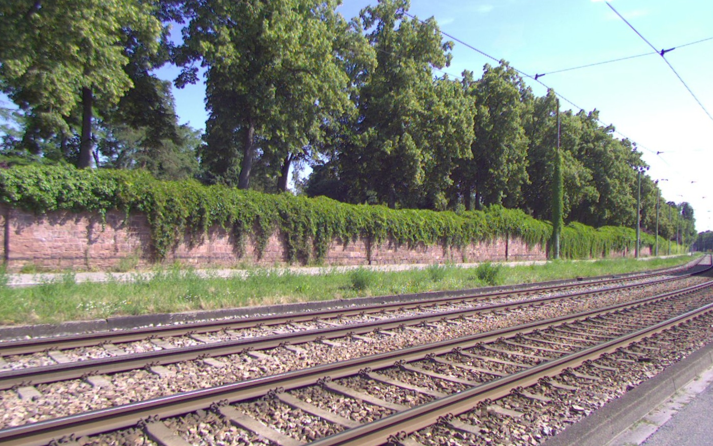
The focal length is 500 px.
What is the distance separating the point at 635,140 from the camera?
77.2 m

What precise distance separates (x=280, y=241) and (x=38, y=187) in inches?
347

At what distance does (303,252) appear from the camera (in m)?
20.8

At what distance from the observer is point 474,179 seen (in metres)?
40.3

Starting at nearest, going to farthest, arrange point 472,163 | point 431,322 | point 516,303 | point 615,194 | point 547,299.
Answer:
point 431,322 → point 516,303 → point 547,299 → point 472,163 → point 615,194

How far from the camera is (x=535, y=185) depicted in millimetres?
48717

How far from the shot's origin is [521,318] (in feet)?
34.0

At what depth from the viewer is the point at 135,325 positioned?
751 cm

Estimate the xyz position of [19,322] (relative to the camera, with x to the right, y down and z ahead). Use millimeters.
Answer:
(-4696, 1332, 6636)

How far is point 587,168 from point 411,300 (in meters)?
45.7

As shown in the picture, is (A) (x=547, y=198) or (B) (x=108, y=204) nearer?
(B) (x=108, y=204)

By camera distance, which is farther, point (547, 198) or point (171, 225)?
point (547, 198)

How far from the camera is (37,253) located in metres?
13.2

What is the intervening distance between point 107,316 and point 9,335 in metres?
1.29

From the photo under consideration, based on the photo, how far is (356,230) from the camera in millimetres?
23247

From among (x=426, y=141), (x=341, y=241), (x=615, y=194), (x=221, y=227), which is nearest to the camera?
(x=221, y=227)

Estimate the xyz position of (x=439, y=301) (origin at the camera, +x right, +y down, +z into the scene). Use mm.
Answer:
(2018, 1852, 12454)

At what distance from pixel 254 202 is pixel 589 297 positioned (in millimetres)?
11463

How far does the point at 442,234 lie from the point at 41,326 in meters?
23.9

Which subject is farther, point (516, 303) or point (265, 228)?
point (265, 228)

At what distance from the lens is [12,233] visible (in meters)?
12.8

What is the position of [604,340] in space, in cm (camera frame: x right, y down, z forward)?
(401, 184, 845)

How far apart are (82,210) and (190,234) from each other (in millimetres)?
3598
